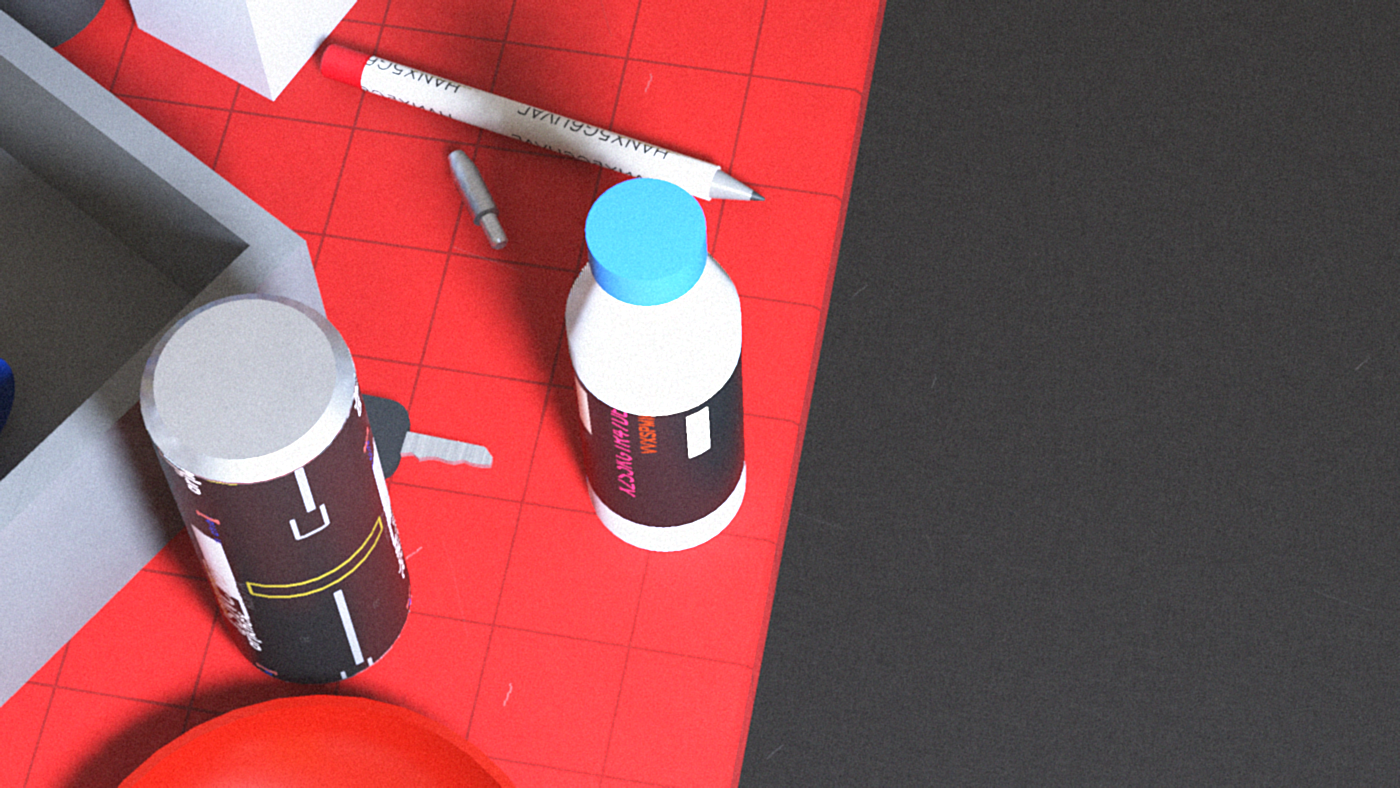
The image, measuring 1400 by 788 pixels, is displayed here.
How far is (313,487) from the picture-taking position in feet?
2.463

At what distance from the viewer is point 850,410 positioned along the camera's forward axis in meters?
1.636

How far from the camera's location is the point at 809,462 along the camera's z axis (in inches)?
63.84

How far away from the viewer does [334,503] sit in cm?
76.5

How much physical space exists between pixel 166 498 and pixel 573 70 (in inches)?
7.63

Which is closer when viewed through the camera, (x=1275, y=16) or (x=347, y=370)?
(x=347, y=370)

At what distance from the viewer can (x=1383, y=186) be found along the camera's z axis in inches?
66.67

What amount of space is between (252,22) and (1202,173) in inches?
35.17

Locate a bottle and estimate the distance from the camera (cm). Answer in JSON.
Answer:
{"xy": [657, 369], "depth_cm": 77.9}

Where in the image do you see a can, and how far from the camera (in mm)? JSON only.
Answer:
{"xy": [279, 485], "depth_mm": 742}

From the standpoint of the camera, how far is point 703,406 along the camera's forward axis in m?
0.800

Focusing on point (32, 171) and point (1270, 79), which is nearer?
point (32, 171)

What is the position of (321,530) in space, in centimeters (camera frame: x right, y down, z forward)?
(-9.6, 3.5, 77.0)

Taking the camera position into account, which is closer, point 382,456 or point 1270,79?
point 382,456

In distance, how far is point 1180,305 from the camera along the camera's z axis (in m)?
1.661

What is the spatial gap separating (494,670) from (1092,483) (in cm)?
80.4

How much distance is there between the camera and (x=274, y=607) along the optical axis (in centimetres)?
80.2

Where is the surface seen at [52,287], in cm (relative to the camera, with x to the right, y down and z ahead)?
(-19.4, -3.2, 91.3)

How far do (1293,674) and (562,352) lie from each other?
757 millimetres
